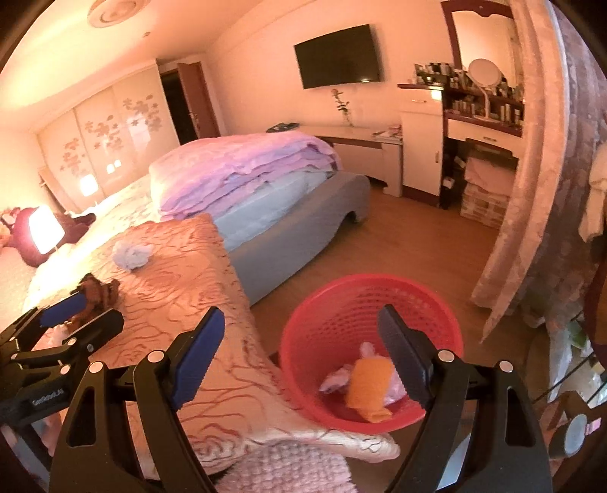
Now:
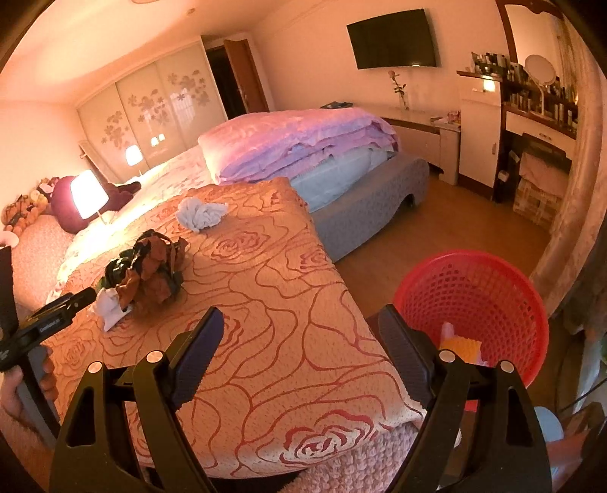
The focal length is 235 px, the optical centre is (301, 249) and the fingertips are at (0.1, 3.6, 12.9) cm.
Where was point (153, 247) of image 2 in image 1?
[87, 290]
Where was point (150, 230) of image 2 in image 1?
[89, 272]
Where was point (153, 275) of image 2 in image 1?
[90, 313]
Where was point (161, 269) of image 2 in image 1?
[96, 308]
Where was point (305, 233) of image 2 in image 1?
[208, 271]
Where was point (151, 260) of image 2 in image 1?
[88, 301]
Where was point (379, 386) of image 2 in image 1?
[245, 407]
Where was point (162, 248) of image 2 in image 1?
[96, 290]
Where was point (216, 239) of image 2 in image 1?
[142, 278]
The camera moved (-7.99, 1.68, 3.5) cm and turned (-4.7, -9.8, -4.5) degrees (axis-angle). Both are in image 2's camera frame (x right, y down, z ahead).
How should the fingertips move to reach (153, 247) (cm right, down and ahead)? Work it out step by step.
Same point in image 1: (87, 290)
Lens distortion: too large to triangulate
Depth by eye ≈ 22.1 cm
Right of the camera ≈ -16.4 cm
Down from the camera ≈ -0.3 cm
From the fingertips = (right, down, depth) - fingertips = (-16.4, -0.3, 22.1) - (0.1, 3.6, 12.9) = (-16.5, -3.9, 9.2) cm
Between the fingers? no
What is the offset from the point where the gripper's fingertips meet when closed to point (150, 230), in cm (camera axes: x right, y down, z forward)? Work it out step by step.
Same point in image 1: (89, 272)
Lens distortion: too large to triangulate
Depth by eye ≈ 27.3 cm
Right of the camera ≈ -20.8 cm
Down from the camera ≈ -2.7 cm
From the fingertips = (right, down, depth) - fingertips = (-20.8, -2.7, 27.3) - (0.1, 3.6, 12.9) = (-20.9, -6.3, 14.4) cm
Between the fingers? no
